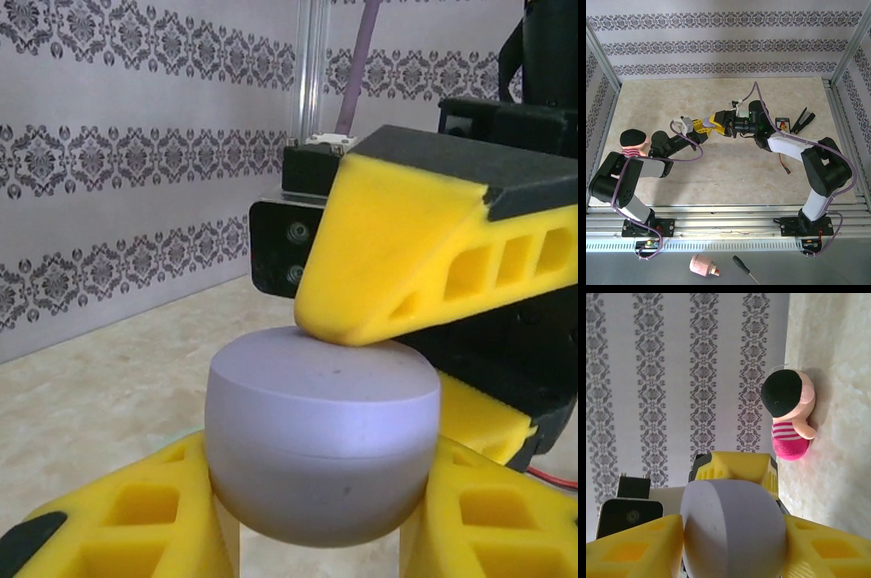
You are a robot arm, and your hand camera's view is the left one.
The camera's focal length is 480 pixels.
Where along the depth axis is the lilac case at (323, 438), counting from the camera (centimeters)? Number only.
6.3
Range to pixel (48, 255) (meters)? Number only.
0.526
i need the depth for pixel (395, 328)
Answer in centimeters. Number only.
8.5
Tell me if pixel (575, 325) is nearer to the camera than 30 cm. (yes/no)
yes
